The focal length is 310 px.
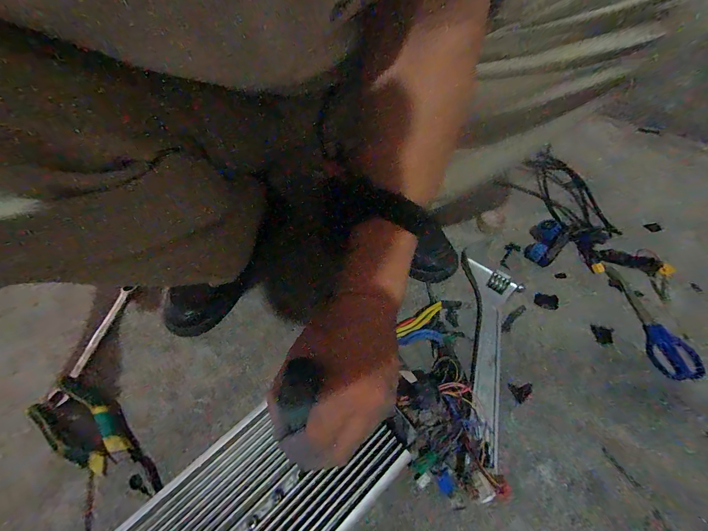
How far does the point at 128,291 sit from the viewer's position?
47.1cm

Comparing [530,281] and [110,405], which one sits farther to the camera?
[530,281]

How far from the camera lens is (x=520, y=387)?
40.0cm

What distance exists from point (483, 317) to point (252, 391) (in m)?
0.335

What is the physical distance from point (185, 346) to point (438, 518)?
376mm

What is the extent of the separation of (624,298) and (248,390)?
0.560 meters

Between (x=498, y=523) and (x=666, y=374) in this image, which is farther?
(x=666, y=374)

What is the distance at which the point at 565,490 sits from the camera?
1.114 ft

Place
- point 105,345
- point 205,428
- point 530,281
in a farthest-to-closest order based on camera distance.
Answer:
1. point 530,281
2. point 105,345
3. point 205,428

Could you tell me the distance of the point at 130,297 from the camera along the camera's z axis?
468mm

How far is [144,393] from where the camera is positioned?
0.401 meters

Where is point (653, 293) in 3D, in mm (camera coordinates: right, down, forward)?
(448, 42, 461)

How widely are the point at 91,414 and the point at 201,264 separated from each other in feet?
0.719

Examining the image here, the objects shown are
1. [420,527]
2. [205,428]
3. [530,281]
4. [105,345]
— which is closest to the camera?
[420,527]

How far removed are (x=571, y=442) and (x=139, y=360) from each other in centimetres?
55.8

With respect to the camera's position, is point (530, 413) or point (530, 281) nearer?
point (530, 413)

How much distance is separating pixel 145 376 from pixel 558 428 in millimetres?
529

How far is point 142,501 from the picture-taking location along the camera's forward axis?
0.327 m

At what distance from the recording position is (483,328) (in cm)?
44.3

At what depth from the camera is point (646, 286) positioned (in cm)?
46.9

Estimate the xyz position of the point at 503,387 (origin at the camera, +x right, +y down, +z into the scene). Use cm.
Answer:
(19.2, 15.8, 39.9)

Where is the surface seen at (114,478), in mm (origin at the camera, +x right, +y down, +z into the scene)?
(-260, 232, 340)

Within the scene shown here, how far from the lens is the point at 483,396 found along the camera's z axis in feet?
1.281
